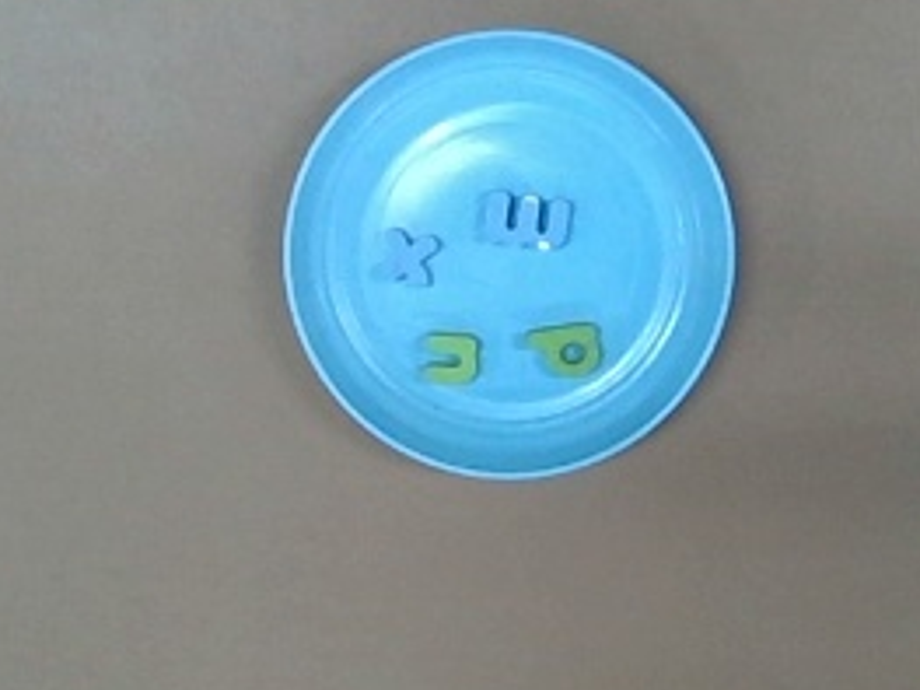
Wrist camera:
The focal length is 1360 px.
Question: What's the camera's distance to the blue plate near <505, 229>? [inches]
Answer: 24.3 inches

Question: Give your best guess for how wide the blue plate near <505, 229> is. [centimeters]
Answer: 19.9 centimeters

